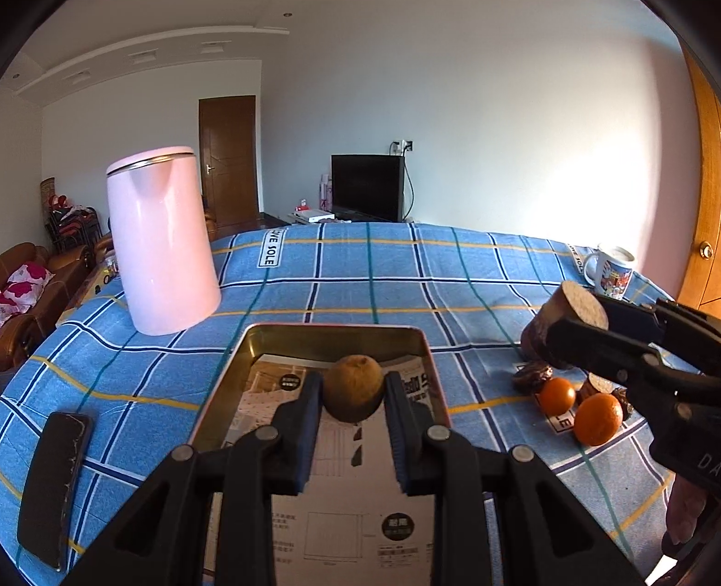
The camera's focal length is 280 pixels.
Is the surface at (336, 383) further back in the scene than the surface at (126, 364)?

nope

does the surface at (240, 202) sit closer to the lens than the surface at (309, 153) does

nope

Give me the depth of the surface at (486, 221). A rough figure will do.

about 1.38 m

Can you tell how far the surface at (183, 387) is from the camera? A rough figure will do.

about 0.21 m

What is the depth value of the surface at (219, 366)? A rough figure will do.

about 0.24 m

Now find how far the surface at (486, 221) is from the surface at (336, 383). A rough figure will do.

about 1.51 m

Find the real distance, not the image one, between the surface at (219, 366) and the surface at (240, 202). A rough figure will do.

about 4.36 m

